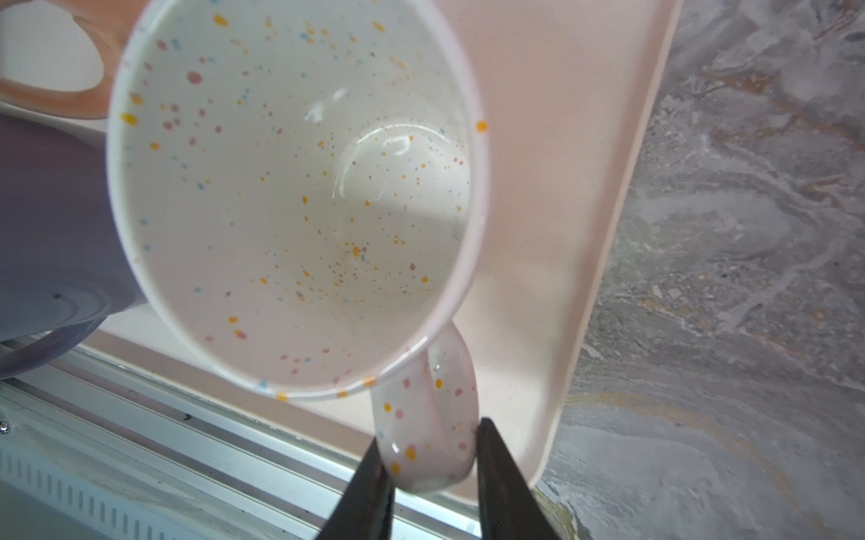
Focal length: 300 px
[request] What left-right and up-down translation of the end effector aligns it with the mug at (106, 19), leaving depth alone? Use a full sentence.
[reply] For the TCP to aim directly at the mug at (106, 19), the required in-plane correction is 11.8cm left and 11.2cm up.
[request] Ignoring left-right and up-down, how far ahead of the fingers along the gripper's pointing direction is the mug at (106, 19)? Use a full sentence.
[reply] In the gripper's forward direction, the gap from the tips to the mug at (106, 19) measures 7.6cm.
